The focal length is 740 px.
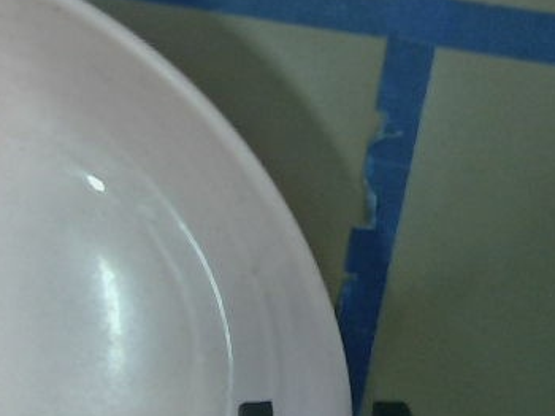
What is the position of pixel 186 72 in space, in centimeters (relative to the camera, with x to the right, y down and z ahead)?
(-2.0, -3.0, 16.0)

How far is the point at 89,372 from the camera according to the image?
0.594 ft

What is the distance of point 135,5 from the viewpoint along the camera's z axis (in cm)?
15.8

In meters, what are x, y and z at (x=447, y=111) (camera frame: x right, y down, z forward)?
(0.036, -0.020, 0.153)

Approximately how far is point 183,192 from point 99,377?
5.4 cm

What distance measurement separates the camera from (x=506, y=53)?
14.8cm

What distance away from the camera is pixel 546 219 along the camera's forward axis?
15.7 cm

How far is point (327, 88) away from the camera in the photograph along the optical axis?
156mm

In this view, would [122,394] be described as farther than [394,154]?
Yes

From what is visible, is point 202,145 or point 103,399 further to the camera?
point 103,399

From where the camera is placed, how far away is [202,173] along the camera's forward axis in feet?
0.514

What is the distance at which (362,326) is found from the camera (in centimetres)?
17.1

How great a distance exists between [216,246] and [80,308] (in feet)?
0.127

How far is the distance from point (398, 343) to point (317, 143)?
50mm

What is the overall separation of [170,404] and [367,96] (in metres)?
0.088

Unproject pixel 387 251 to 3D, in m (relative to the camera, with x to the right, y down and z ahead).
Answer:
(0.025, 0.010, 0.165)

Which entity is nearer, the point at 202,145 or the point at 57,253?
the point at 202,145

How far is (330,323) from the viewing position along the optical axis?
0.515 ft

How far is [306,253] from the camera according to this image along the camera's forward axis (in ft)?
0.505

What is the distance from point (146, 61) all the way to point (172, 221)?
0.127 ft

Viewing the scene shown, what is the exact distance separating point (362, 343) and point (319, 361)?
0.62 inches
